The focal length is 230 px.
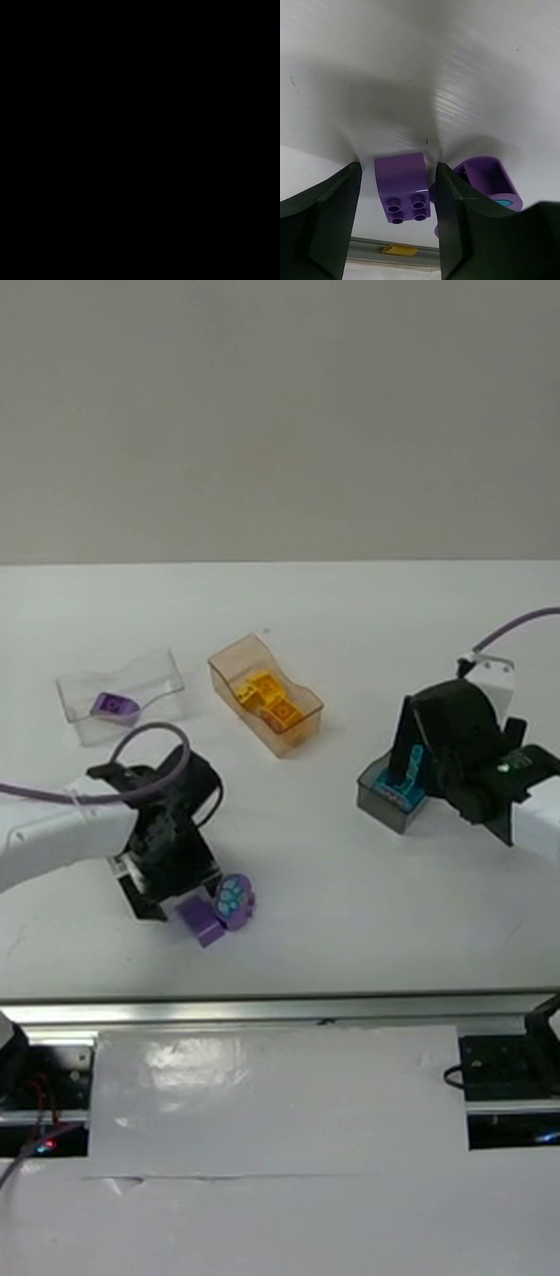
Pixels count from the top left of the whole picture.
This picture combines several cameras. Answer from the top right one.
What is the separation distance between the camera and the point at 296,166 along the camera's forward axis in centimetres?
13.9

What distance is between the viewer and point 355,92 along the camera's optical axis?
111 millimetres

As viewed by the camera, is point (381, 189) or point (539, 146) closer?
point (381, 189)

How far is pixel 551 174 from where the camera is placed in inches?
7.19

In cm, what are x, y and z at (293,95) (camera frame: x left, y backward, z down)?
(6.1, -10.6, -2.2)

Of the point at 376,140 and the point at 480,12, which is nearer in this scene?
the point at 480,12

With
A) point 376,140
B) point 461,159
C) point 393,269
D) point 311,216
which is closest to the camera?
point 311,216

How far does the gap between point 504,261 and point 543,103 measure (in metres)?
0.109

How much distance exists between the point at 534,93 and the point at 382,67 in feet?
0.270

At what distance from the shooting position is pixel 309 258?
0.075 metres

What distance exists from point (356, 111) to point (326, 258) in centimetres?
6.9

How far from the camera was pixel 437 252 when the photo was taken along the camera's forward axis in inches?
10.28

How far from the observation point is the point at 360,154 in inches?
5.45

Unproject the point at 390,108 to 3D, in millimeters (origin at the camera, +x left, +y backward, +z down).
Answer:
(16, -120, -16)

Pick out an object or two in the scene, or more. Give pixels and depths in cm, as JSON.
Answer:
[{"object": "purple brick", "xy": [402, 193], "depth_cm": 13.6}, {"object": "table", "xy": [391, 70], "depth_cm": 10.6}]

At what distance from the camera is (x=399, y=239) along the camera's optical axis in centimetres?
22.7

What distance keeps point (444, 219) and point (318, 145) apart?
8.1cm

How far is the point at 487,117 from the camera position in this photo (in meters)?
0.134
